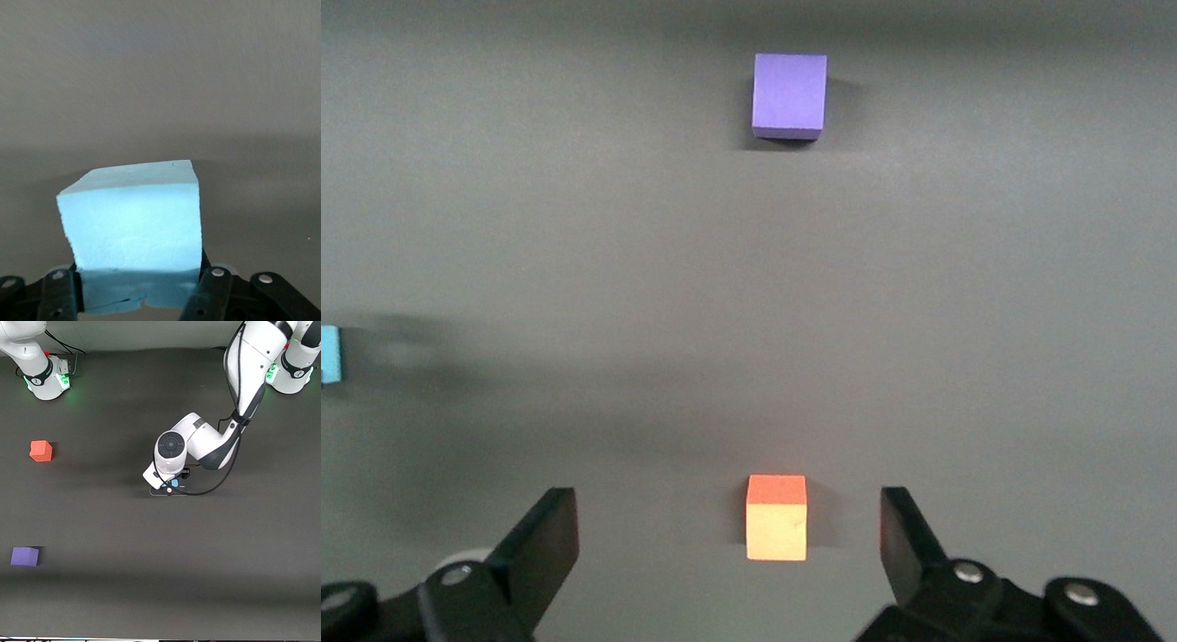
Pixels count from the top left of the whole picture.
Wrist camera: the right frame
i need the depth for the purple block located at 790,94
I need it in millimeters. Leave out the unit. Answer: 437
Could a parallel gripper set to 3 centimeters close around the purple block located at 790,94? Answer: No.
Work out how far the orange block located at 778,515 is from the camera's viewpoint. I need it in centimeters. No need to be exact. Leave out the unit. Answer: 51
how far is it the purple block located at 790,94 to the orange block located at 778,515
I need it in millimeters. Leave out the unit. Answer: 390
